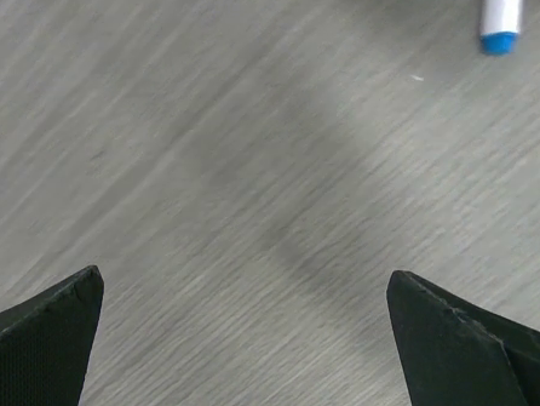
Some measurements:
What distance is there between the surface at 239,51 and the surface at 464,178?
Answer:
roughly 11.3 centimeters
Looking at this photo, would you say the surface at 26,11 is nearer to the camera than the surface at 533,352? Reply YES or NO.
Answer:
NO
Between the surface at 10,210 and the surface at 529,75, what's closest to the camera?
Answer:
the surface at 529,75
How far from the camera would you say the surface at 239,51 is?
Answer:
roughly 21.3 centimeters
Please tell me the depth of the surface at 0,142 as seen from the camera.
Answer:
roughly 23.2 centimeters
Is the camera more than 9.8 centimeters away from the surface at 464,178? Reply YES or NO.
Answer:
YES
From the surface at 529,75, how far is the surface at 10,210?
Answer:
roughly 24.8 centimeters
